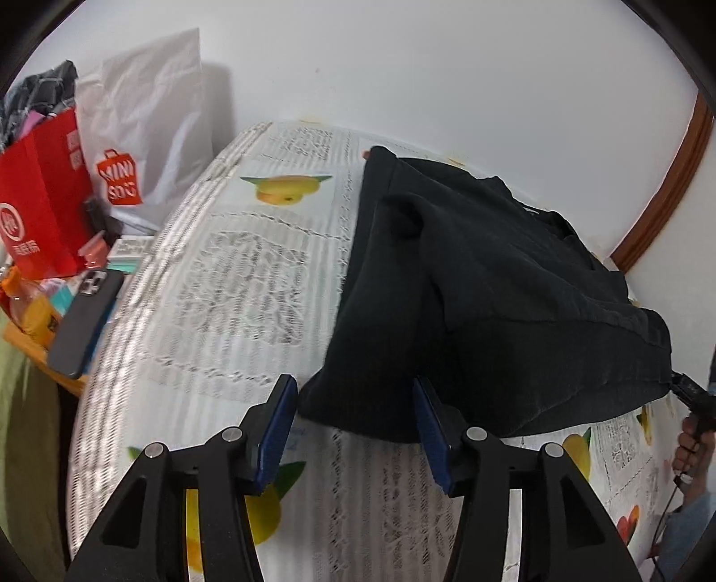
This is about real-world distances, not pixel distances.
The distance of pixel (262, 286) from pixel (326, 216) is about 0.091 meters.
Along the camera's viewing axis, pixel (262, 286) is 0.164 meters out.
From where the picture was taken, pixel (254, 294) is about 0.160 meters away.
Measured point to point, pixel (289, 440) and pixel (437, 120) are 0.478 meters apart.
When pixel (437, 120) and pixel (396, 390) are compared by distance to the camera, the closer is pixel (396, 390).
